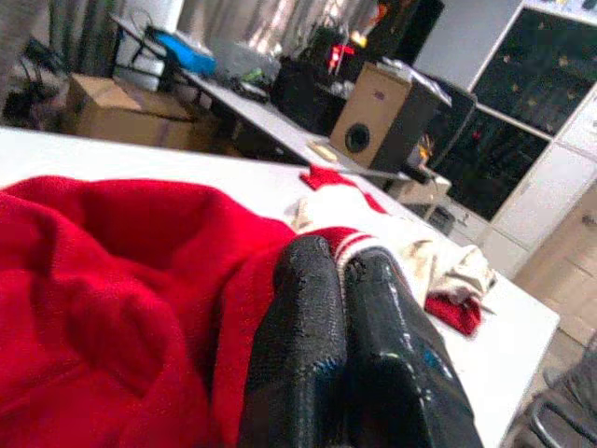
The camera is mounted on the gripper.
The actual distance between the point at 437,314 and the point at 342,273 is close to 63.0 cm.
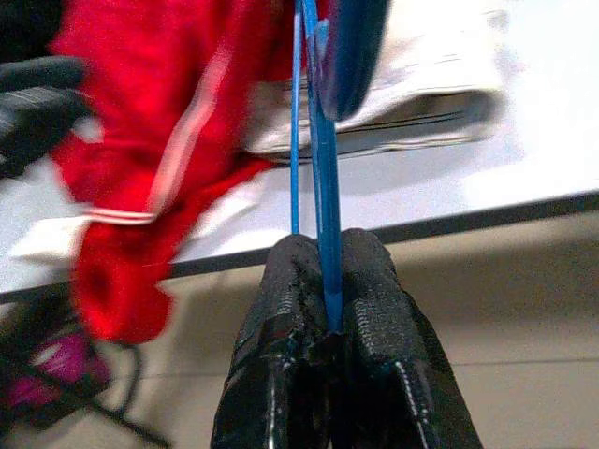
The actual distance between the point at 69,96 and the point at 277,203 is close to 15.6 cm.
